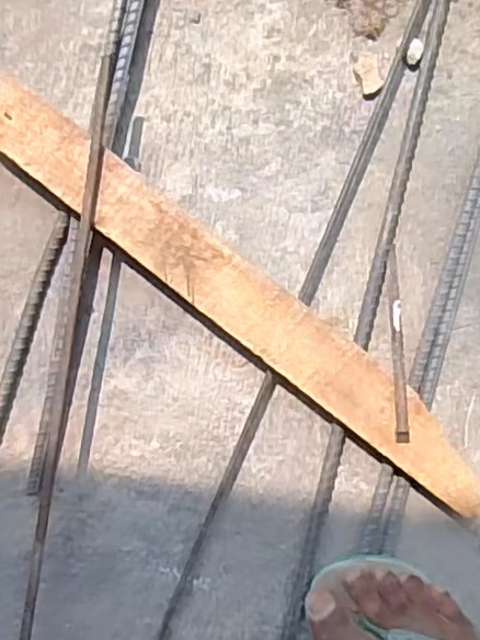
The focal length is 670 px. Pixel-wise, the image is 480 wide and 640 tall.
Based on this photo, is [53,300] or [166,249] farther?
[53,300]

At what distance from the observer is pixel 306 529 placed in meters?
0.567

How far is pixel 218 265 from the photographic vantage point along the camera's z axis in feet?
1.727

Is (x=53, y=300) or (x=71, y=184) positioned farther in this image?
(x=53, y=300)

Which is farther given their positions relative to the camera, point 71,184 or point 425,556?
point 425,556

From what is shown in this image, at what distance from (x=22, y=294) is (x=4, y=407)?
0.097 metres

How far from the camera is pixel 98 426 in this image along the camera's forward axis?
582 mm

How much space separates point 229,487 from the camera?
57.0cm

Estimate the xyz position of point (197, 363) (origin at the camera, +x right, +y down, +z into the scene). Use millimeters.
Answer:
(-36, 37, 579)

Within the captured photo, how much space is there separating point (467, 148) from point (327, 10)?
17.3cm

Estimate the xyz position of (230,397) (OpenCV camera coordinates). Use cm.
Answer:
(-0.8, 6.6, 57.9)

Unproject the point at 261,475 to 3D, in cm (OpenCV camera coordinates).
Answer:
(1.8, 13.1, 57.7)

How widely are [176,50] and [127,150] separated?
0.326 ft

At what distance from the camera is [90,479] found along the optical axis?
58.2cm

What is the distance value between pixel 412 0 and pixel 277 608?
531mm

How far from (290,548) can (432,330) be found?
0.216 meters

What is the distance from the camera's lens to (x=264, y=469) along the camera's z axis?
57.7 cm

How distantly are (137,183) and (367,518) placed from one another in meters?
0.331

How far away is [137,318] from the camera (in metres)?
0.580

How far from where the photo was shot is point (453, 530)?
1.874 ft

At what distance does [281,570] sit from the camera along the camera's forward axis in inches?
22.60
